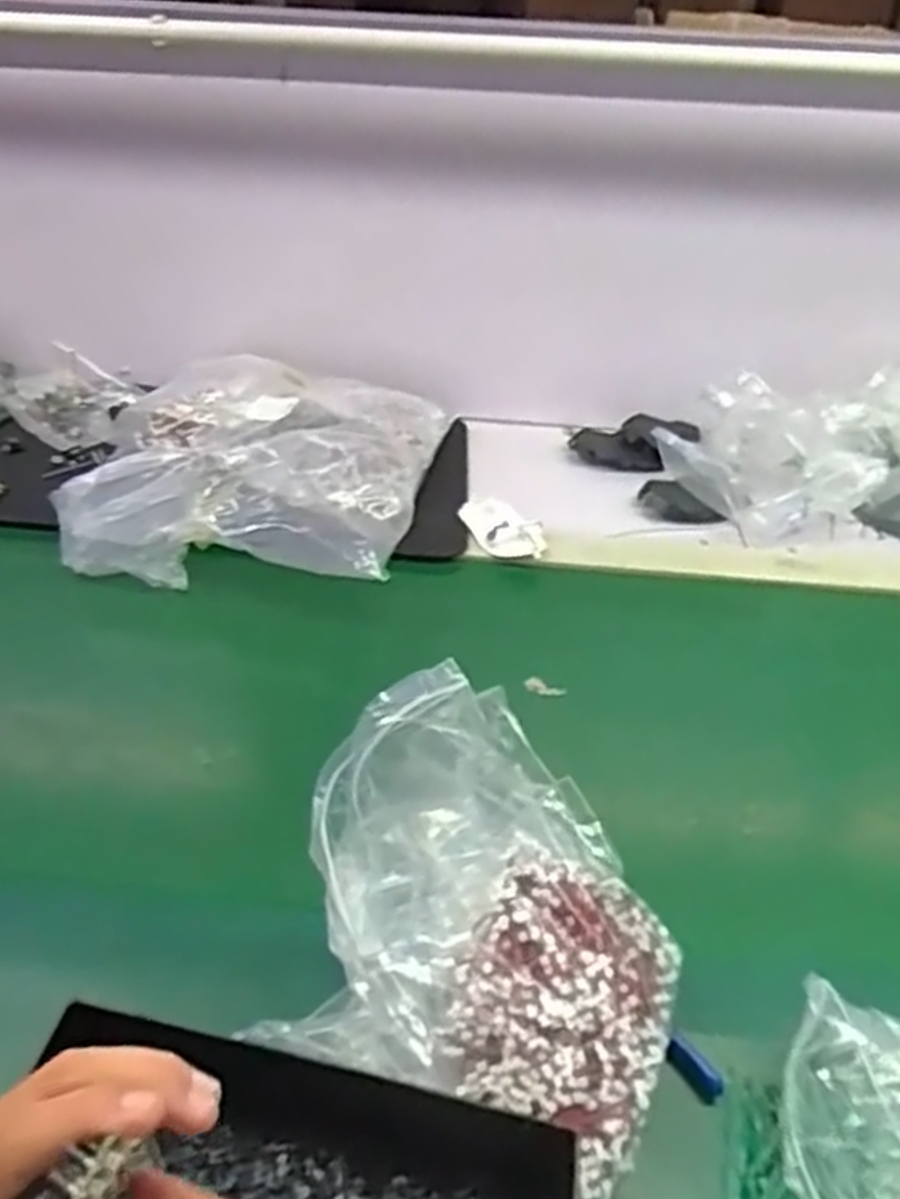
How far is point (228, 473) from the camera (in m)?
0.918
